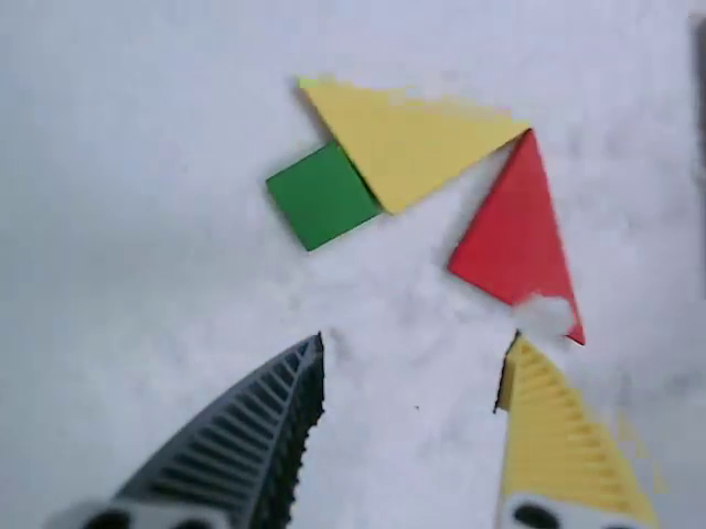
Find the depth of point x=591, y=231. Round it. Don't use digits.
Answer: Twenty-one centimetres
Tell me the distance between the red triangle @ x=513, y=236 and the green square @ x=322, y=195. Round it. Don't use digits.
Answer: Eight centimetres
Range to the yellow triangle @ x=408, y=144? Round it. Don't use digits.
Answer: Twenty centimetres
How far from the camera would you say the red triangle @ x=513, y=236 is? Round it. Don't use digits.
Answer: Twenty-one centimetres
Find the distance between the green square @ x=322, y=195 and the camera. Round it. Don't use digits.
Answer: Twenty-one centimetres
Tell me the distance from the camera to point x=24, y=49. Round it. Don't use digits.
Answer: Twenty-one centimetres
